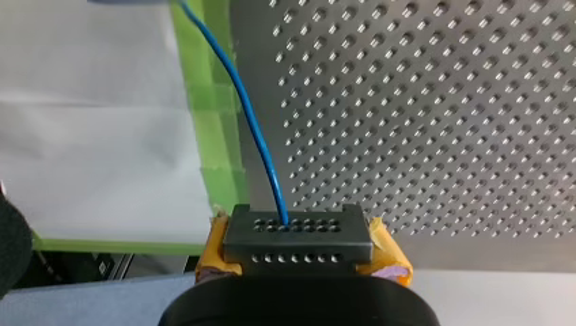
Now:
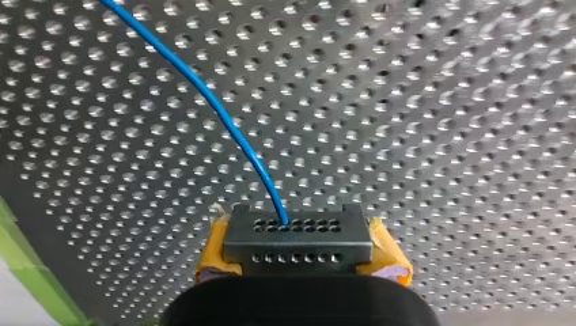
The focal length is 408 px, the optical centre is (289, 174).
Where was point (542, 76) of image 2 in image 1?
out of view
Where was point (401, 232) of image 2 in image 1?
out of view
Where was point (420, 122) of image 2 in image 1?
out of view
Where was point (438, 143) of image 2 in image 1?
out of view
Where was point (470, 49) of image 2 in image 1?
out of view
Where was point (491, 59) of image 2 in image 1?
out of view
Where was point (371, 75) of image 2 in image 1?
out of view
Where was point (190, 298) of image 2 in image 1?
on the gripper
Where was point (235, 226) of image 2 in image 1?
on the gripper
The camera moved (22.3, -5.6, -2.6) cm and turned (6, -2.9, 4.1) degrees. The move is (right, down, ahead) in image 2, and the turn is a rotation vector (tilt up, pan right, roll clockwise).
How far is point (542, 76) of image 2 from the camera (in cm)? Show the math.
In image 1: out of view, so can't triangulate
Depth by eye ≈ 25.0 cm
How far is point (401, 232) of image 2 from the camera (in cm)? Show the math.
In image 1: out of view, so can't triangulate
Depth by eye ≈ 34.2 cm
